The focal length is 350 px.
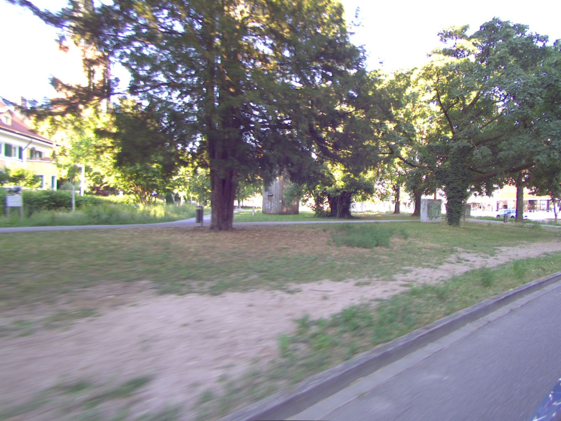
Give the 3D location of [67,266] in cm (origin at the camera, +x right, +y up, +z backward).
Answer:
(-381, -97, -637)

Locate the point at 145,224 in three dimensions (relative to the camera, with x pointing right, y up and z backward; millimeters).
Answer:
(-6283, -609, -16458)

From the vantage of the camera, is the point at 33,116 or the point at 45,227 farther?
the point at 45,227

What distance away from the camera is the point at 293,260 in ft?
25.4

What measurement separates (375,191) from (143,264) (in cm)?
2658

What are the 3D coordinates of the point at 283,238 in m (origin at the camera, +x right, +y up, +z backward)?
(0.10, -0.83, -10.88)

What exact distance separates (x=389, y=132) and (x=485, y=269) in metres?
7.24

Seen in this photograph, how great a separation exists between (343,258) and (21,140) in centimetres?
4552

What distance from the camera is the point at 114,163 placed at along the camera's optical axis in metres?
10.9

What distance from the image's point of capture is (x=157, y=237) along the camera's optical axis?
10318 mm

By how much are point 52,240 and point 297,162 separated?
22.9ft

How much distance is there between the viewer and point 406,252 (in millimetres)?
9405

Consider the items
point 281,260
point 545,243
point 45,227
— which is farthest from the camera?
point 45,227

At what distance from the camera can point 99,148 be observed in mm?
13170

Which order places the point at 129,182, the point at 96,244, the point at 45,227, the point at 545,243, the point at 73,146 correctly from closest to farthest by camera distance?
the point at 96,244 < the point at 545,243 < the point at 45,227 < the point at 73,146 < the point at 129,182

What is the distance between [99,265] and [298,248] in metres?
4.73

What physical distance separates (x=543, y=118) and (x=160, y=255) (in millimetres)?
15383

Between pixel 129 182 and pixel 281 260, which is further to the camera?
pixel 129 182

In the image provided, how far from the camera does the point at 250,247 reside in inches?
355

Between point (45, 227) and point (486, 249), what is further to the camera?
point (45, 227)

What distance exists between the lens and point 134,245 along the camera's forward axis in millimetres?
8706

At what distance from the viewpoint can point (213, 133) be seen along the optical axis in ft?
37.5

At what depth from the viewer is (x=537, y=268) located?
7673mm
